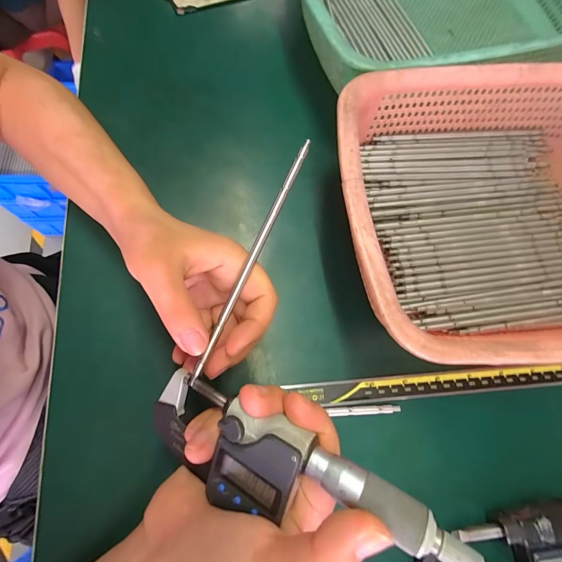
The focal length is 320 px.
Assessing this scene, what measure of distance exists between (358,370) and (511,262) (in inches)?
6.11

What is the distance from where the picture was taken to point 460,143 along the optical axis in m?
0.311

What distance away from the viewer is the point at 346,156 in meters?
0.227

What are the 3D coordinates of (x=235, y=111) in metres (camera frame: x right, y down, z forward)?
(-0.049, -0.175, 0.320)

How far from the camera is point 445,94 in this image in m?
0.275

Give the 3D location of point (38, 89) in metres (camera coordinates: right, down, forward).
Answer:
(-0.188, -0.149, 0.224)

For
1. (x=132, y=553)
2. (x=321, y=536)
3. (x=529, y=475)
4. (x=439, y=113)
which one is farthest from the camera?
(x=439, y=113)

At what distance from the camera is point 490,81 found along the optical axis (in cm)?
27.3

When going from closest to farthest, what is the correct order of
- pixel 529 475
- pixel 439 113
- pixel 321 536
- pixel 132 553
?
pixel 321 536
pixel 132 553
pixel 529 475
pixel 439 113

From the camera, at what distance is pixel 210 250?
0.628 ft

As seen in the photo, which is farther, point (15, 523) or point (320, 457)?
point (15, 523)

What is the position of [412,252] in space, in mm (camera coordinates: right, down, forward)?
(104, -25, 275)

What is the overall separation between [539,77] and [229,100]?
0.266m

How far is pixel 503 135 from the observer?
1.037ft

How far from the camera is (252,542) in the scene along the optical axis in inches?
5.60

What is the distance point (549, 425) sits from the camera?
0.887ft

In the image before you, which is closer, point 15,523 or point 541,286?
point 541,286

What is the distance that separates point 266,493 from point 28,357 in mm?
256

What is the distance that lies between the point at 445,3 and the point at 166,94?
0.346 m

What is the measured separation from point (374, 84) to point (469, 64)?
0.265 feet

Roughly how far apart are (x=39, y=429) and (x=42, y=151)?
25.5 cm

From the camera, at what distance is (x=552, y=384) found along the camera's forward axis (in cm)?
27.4

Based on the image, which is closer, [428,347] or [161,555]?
[161,555]
